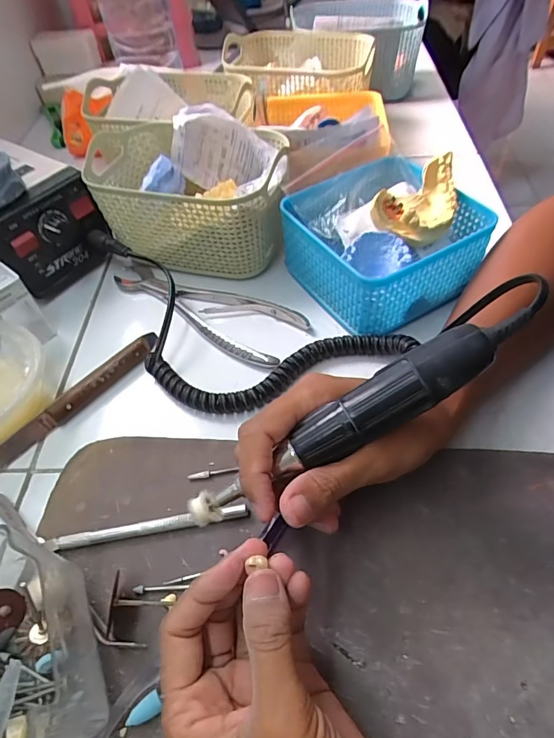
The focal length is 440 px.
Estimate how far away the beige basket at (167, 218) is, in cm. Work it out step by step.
Edge pixels: (87, 187), (282, 189)
Actual span parallel to the image plane ≈ 18.4 cm
Apparent span = √((282 − 87)² + (189 − 187)²) = 195 px
Depth = focal length × actual span / apparent span = 440 × 18.4 / 195 = 41.5 cm
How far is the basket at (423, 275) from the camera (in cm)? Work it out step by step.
Edge pixels: (281, 223), (497, 223)
Actual span parallel to the image plane ≈ 18.5 cm
Apparent span = 497 − 281 = 216 px
Depth = focal length × actual span / apparent span = 440 × 18.5 / 216 = 37.7 cm
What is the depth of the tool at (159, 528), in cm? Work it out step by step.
Edge pixels: (47, 546), (249, 509)
Actual span parallel to the image plane ≈ 12.7 cm
Apparent span = √((249 − 47)² + (546 − 509)²) = 205 px
Depth = focal length × actual span / apparent span = 440 × 12.7 / 205 = 27.3 cm
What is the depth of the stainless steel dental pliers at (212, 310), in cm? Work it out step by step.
Edge pixels: (115, 275), (311, 332)
Actual span parallel to the image plane ≈ 17.7 cm
Apparent span = √((311 − 115)² + (332 − 275)²) = 204 px
Depth = focal length × actual span / apparent span = 440 × 17.7 / 204 = 38.2 cm
